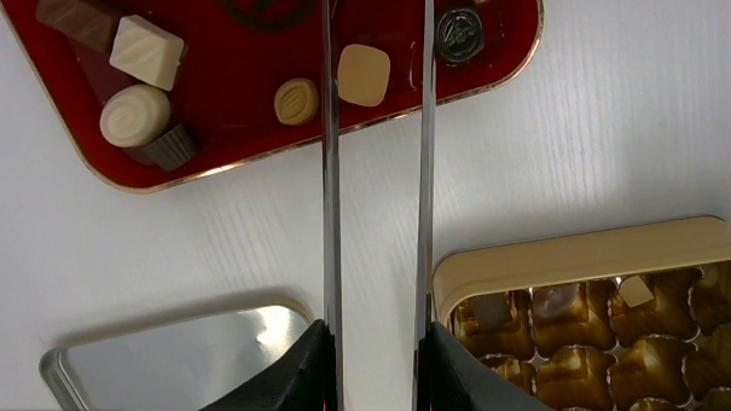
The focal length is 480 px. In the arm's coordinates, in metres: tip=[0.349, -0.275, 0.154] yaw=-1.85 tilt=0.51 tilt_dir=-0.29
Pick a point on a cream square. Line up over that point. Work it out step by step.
Cream square: pixel (363, 74)
Where the gripper would land: (377, 222)
Error right in the image: about -0.007 m
Error up in the image: about 0.080 m
Image right, in the arm's axes = (cos(yaw), sin(yaw)) = (cos(-1.85), sin(-1.85)) = (-0.276, -0.961)
Image up, in the arm's axes = (-sin(yaw), cos(yaw)) = (0.961, -0.276)
Move = error right * image right + error up * image up = -0.007 * (-0.276, -0.961) + 0.080 * (0.961, -0.276) = (0.079, -0.015) m
Goal = tip + move = (0.349, -0.275) + (0.079, -0.015) = (0.428, -0.290) m
Length of the move = sqrt(0.079^2 + (-0.015)^2) = 0.080 m
Already lined up (within 0.02 m)? 0.080 >= 0.02, so no
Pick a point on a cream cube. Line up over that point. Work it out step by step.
Cream cube: pixel (149, 53)
Where the gripper would land: (377, 222)
Error right in the image: about -0.110 m
Error up in the image: about 0.088 m
Image right, in the arm's axes = (cos(yaw), sin(yaw)) = (cos(-1.85), sin(-1.85)) = (-0.276, -0.961)
Image up, in the arm's axes = (-sin(yaw), cos(yaw)) = (0.961, -0.276)
Move = error right * image right + error up * image up = -0.110 * (-0.276, -0.961) + 0.088 * (0.961, -0.276) = (0.115, 0.081) m
Goal = tip + move = (0.349, -0.275) + (0.115, 0.081) = (0.464, -0.194) m
Length of the move = sqrt(0.115^2 + 0.081^2) = 0.141 m
Already lined up (within 0.02 m)? 0.141 >= 0.02, so no
